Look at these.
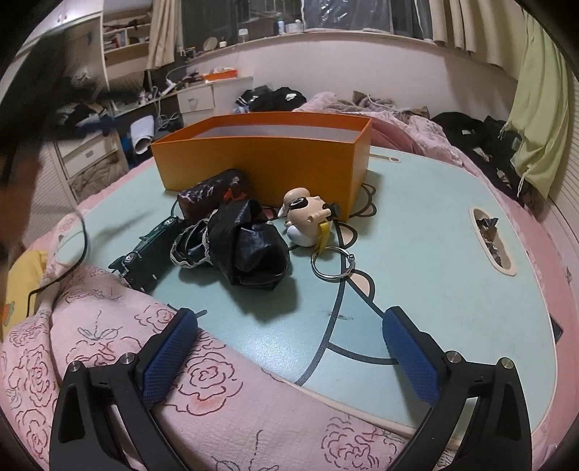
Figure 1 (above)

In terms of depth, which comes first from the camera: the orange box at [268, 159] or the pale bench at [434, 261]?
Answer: Checking the orange box at [268, 159] against the pale bench at [434, 261], the one with less depth is the pale bench.
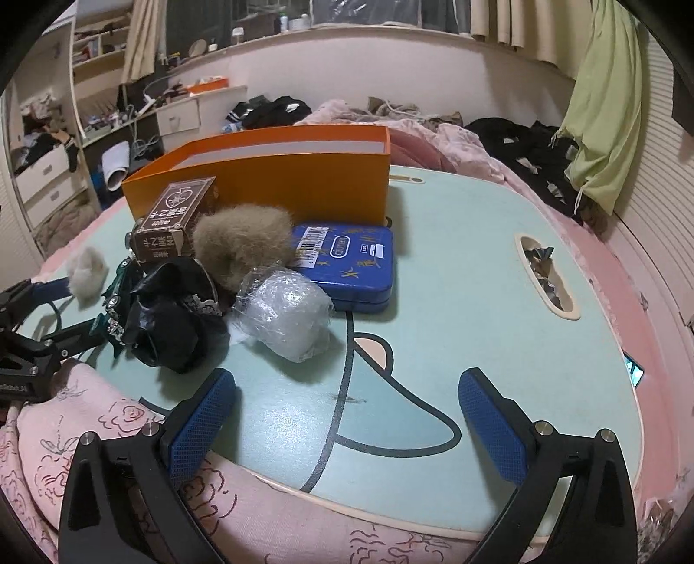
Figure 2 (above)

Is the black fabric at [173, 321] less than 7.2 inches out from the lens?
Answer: Yes.
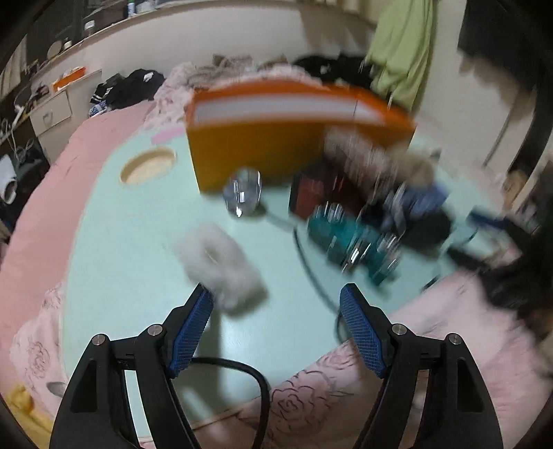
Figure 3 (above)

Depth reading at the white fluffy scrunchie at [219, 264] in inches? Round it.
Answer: The estimated depth of the white fluffy scrunchie at [219, 264] from the camera is 4 inches.
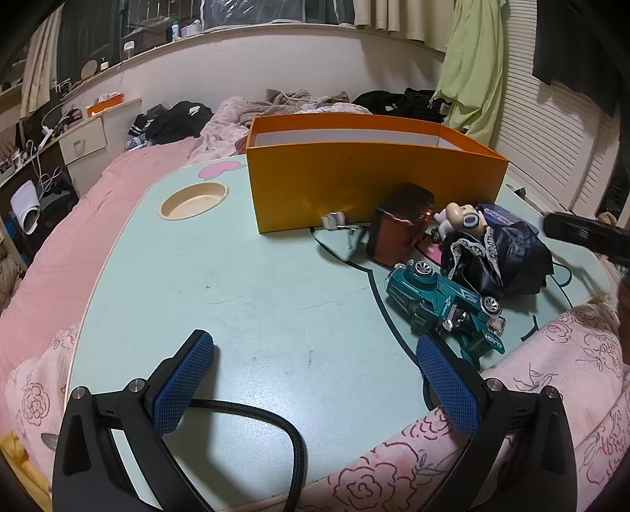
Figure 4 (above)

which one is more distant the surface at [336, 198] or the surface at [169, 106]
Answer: In terms of distance to the camera, between the surface at [336, 198] and the surface at [169, 106] the larger belongs to the surface at [169, 106].
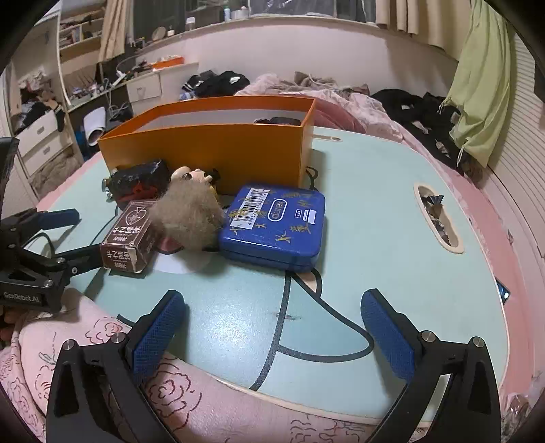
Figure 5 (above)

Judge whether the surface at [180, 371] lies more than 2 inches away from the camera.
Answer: Yes.
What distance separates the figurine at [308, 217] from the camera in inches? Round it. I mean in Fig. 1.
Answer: Measured from the camera, the figurine at [308, 217] is 6 inches away.
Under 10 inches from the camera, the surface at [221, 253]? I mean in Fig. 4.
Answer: Yes.
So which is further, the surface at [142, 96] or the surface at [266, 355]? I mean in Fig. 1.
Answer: Depth comparison of the surface at [142, 96] and the surface at [266, 355]: the farther is the surface at [142, 96].
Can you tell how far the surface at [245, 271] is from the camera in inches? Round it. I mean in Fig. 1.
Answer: In camera coordinates, the surface at [245, 271] has a depth of 4 inches.
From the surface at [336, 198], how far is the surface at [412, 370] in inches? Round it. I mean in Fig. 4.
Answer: The distance from the surface at [336, 198] to the surface at [412, 370] is 5 inches.
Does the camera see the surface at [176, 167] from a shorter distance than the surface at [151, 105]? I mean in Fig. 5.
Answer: Yes.
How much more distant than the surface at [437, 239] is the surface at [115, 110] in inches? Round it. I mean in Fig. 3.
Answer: Relative to the surface at [437, 239], the surface at [115, 110] is further back by 26 inches.
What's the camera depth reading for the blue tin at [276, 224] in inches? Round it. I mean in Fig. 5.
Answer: The blue tin at [276, 224] is at a depth of 5 inches.
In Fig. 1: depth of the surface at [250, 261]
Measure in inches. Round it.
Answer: The camera depth at the surface at [250, 261] is 4 inches.
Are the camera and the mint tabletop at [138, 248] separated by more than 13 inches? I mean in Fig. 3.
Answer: No.
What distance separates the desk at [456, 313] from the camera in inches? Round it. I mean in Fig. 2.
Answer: The distance between the camera and the desk at [456, 313] comes out to 6 inches.
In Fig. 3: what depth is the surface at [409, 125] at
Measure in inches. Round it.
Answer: The depth of the surface at [409, 125] is 6 inches.
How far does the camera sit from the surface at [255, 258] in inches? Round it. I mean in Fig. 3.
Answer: From where the picture was taken, the surface at [255, 258] is about 6 inches away.
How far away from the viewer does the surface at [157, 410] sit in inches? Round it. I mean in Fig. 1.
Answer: The photo places the surface at [157, 410] at a depth of 2 inches.
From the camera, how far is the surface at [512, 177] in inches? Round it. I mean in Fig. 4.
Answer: The distance between the lens and the surface at [512, 177] is 30 inches.
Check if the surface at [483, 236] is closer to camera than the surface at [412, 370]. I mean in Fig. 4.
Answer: No.
